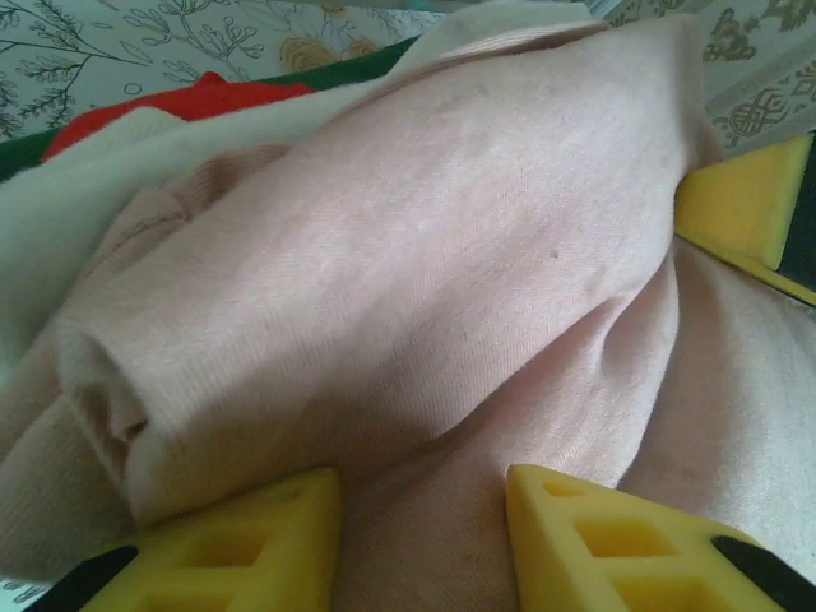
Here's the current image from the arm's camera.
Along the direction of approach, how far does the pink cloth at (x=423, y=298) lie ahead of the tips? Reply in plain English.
Along the tool axis, the pink cloth at (x=423, y=298) sits beyond the tool tip by 1.2 centimetres.
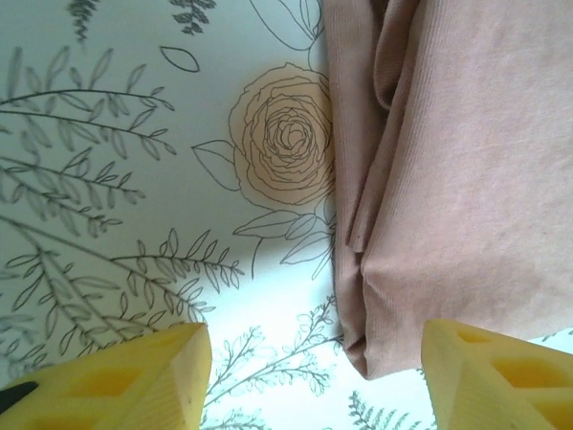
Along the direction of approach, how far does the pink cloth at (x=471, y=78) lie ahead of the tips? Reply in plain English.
Along the tool axis, the pink cloth at (x=471, y=78) sits beyond the tool tip by 2.8 centimetres.
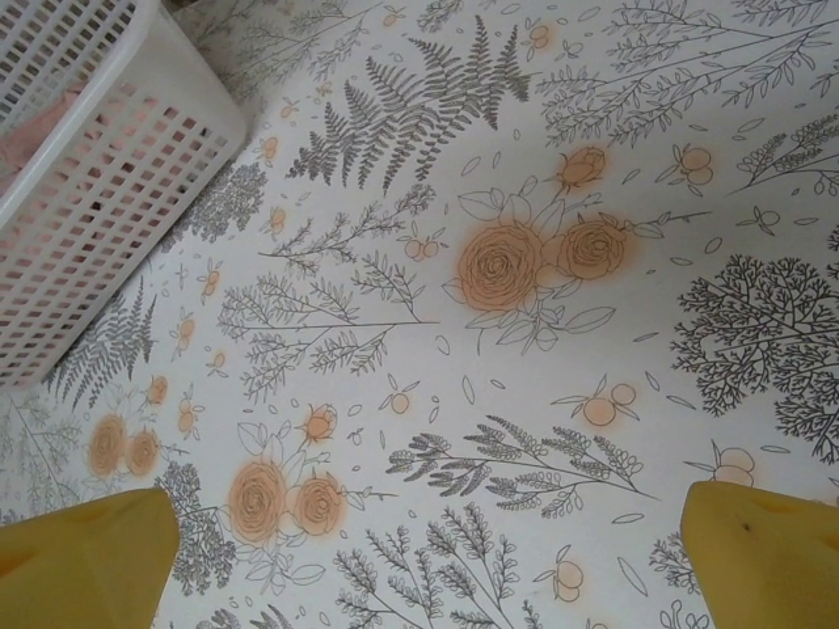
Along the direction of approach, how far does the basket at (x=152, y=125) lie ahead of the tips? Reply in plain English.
Along the tool axis, the basket at (x=152, y=125) sits beyond the tool tip by 24.1 centimetres.
